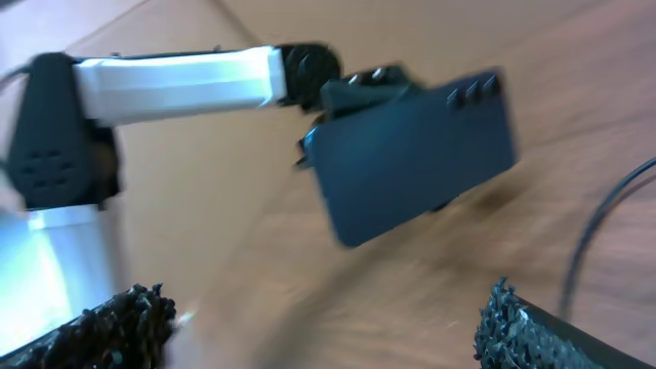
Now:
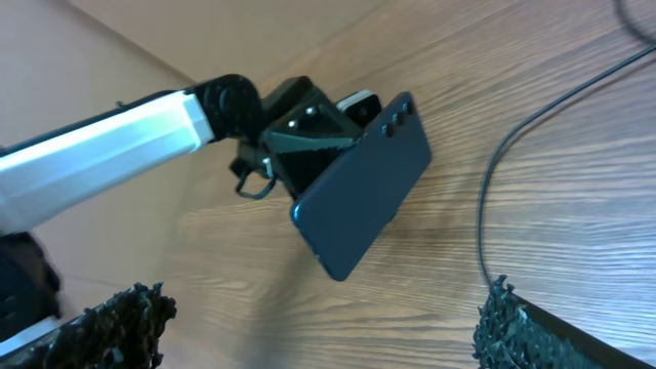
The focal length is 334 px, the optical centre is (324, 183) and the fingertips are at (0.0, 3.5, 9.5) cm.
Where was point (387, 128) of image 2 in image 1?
[457, 97]
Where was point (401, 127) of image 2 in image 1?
[477, 106]
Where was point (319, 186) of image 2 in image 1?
[346, 119]
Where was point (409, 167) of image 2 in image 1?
[479, 159]
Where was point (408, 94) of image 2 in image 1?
[499, 71]
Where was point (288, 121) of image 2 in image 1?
[353, 75]
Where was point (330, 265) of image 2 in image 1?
[339, 216]
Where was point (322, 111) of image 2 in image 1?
[391, 76]
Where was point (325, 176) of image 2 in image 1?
[357, 113]
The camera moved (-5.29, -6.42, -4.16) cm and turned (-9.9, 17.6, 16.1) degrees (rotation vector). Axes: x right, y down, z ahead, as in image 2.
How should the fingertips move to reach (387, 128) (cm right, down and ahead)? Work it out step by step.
Same point in image 1: (457, 97)
Lens distortion: small
Corrected for the turn = (457, 97) rotated by (9.9, -17.6, -16.1) degrees = (317, 19)
Shift in y = 19 - 128 = -109 px
Pixels from centre = 19 - 183 = -164 px
Depth = (focal length * move down - pixels from centre * move ahead) / shift = (334 * (-6.42) - (-164) * (-4.16)) / (-109) = (-2144.28 - 682.24) / (-109) = -2826.52 / (-109) = 25.9 cm
Right of the camera = (x - centre x) * depth / focal length = (387 - 324) * 25.9 / 334 = 4.9 cm
Down from the camera = (y - centre y) * depth / focal length = (128 - 183) * 25.9 / 334 = -4.3 cm
Offset = (right, down, depth) - fingertips = (4.9, -4.3, 25.9) - (0.0, 3.5, 9.5) = (4.9, -7.8, 16.4) cm
Between the fingers? no
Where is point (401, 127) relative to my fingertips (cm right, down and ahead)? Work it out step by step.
Same point in image 1: (477, 106)
Lens distortion: small
Corrected for the turn = (477, 106) rotated by (9.9, -17.6, -16.1) degrees = (338, 25)
Shift in y = 25 - 127 = -102 px
Pixels from centre = 25 - 183 = -158 px
Depth = (focal length * move down - pixels from centre * move ahead) / shift = (334 * (-6.42) - (-158) * (-4.16)) / (-102) = (-2144.28 - 657.28) / (-102) = -2801.56 / (-102) = 27.5 cm
Right of the camera = (x - centre x) * depth / focal length = (401 - 324) * 27.5 / 334 = 6.3 cm
Down from the camera = (y - centre y) * depth / focal length = (127 - 183) * 27.5 / 334 = -4.6 cm
Offset = (right, down, depth) - fingertips = (6.3, -4.6, 27.5) - (0.0, 3.5, 9.5) = (6.3, -8.1, 18.0) cm
Between the fingers? no
